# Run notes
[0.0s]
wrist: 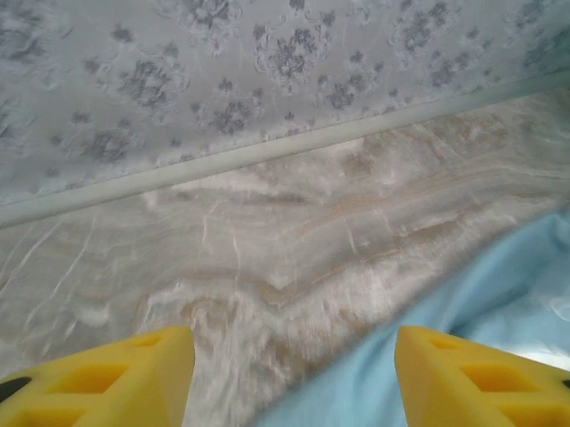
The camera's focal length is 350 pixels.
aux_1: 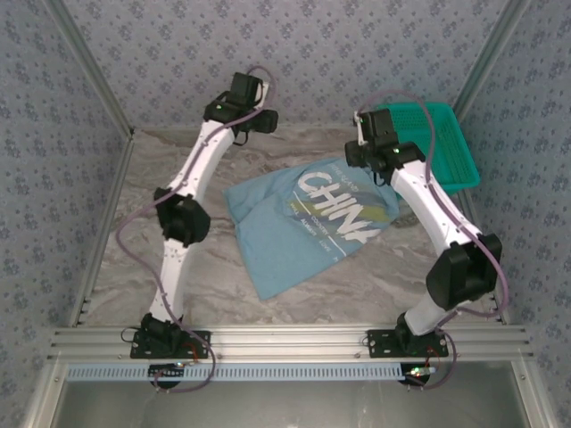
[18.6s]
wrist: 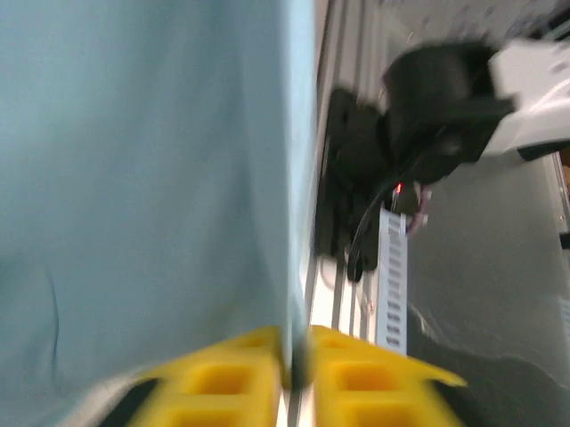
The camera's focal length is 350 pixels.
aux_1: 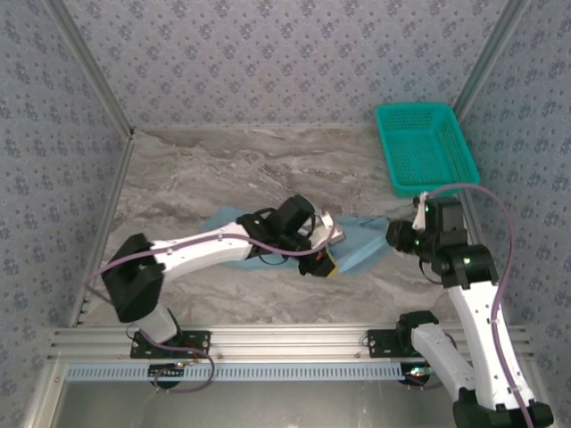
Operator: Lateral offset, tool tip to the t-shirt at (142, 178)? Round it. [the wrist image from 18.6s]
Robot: left by 4 in
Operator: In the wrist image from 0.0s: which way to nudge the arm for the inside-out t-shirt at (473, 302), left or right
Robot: right
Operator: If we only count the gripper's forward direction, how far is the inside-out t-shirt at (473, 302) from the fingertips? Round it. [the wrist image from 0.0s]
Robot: 7 in
